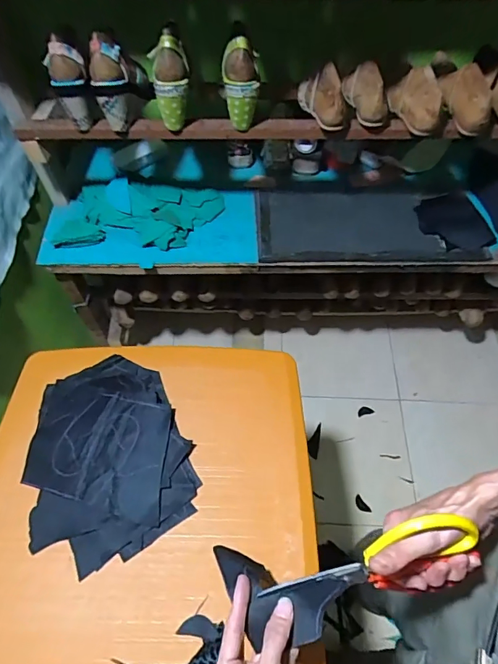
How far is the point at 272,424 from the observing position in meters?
0.674

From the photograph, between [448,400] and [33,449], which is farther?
[448,400]

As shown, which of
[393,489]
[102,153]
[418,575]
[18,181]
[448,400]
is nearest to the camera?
[418,575]

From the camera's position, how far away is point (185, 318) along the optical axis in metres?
1.473

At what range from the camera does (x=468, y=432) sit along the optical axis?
1.439 metres

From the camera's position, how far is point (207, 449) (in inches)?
25.79

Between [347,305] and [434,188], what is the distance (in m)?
0.433

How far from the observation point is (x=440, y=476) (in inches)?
52.82

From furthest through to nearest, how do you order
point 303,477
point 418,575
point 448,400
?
point 448,400
point 303,477
point 418,575

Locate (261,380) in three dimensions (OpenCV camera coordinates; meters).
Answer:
(0.021, 0.081, 0.711)

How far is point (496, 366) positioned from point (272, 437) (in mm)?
1292

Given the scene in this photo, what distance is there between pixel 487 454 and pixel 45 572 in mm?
1341

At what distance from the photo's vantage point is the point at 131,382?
2.298 feet

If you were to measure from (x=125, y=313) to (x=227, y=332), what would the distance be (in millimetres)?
409

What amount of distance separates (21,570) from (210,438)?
0.303 meters

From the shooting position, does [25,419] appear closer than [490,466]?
Yes

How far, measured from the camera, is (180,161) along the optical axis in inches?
43.43

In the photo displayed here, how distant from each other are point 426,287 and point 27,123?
1.061m

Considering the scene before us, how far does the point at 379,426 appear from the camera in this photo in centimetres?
142.9

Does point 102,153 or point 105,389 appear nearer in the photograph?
point 105,389

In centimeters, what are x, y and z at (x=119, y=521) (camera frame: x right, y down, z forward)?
(-17.8, 26.0, 58.2)

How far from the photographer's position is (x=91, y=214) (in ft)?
3.408

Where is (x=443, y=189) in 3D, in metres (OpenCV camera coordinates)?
(0.537, -0.393, 1.169)
